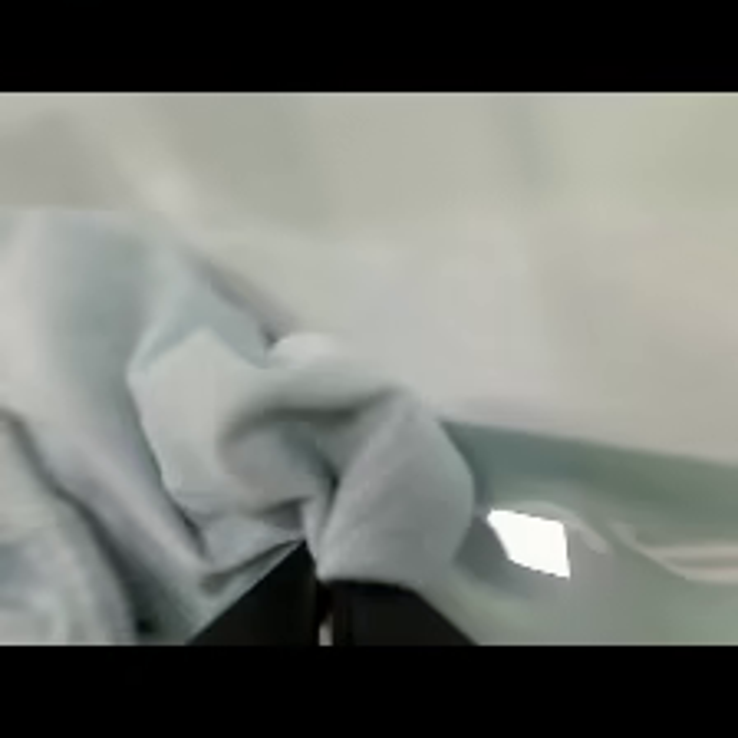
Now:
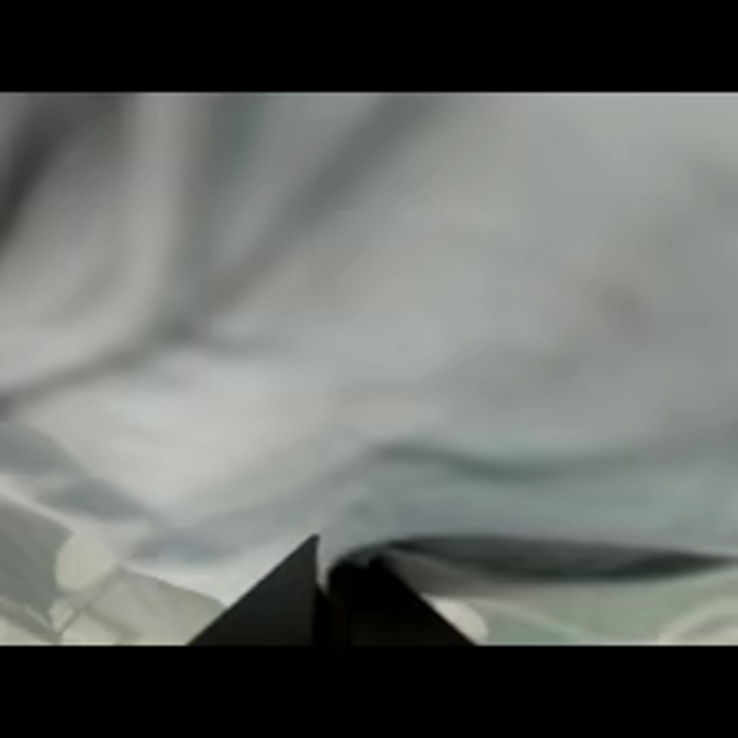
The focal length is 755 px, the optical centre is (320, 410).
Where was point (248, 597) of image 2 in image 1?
on the gripper
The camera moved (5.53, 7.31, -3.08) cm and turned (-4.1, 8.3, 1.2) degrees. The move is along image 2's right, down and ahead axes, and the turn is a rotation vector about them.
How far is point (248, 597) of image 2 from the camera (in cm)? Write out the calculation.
Same point in image 1: it moves with the camera, so can't triangulate
Depth ≈ 15.2 cm
